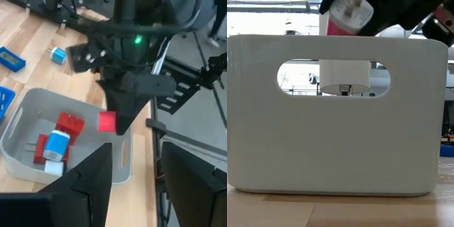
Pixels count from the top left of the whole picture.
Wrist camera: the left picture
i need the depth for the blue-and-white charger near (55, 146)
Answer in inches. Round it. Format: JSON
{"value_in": 13}
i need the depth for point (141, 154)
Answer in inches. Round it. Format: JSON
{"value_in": 18}
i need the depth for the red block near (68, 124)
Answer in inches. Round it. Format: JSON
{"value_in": 14}
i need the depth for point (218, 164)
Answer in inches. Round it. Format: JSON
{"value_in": 74}
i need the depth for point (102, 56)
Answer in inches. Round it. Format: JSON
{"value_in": 10}
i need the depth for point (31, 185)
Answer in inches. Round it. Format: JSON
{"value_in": 13}
